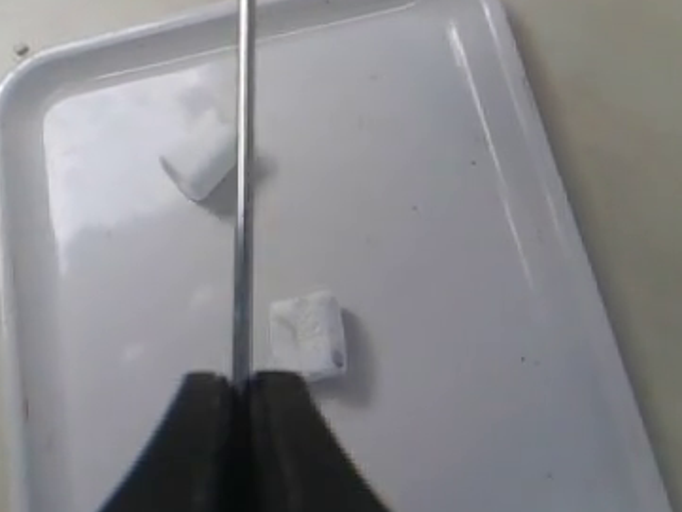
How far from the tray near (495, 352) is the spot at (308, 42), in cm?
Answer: The distance is about 12.1 cm.
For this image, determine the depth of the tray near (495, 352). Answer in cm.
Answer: Somewhere near 29.0 cm.
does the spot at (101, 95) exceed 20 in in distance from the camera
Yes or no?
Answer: no
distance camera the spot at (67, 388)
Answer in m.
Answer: The depth is 0.297 m.
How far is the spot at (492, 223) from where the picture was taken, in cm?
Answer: Close to 29.9 cm.
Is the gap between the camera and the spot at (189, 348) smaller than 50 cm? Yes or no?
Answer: yes
